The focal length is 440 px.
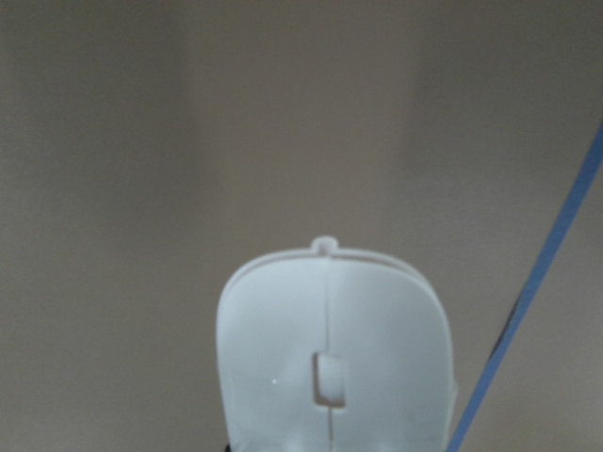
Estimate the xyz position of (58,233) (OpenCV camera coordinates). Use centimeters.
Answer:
(-12.1, 0.3, 21.8)

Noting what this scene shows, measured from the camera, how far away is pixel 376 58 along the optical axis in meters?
0.192

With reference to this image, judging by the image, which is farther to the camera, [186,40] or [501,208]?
[501,208]

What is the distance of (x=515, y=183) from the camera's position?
23.1 cm

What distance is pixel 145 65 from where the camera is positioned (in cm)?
18.2

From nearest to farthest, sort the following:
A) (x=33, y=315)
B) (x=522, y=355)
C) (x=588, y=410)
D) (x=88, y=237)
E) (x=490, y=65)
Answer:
(x=490, y=65) → (x=88, y=237) → (x=33, y=315) → (x=522, y=355) → (x=588, y=410)

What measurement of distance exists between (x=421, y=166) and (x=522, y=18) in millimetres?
77

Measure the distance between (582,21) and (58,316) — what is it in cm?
29.9

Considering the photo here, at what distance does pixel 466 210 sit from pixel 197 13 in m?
0.163

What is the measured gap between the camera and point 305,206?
0.224 meters

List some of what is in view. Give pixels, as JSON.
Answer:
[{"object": "mouse", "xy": [329, 366]}]

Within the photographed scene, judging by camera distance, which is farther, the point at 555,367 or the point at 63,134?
the point at 555,367

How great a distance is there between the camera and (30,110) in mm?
186

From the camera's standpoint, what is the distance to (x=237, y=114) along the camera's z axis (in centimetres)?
19.6

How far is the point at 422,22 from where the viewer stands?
185 millimetres

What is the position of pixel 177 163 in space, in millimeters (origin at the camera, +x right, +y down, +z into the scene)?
(-58, -30, 206)

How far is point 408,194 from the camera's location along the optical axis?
23.1 cm

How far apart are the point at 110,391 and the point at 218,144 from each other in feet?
0.620
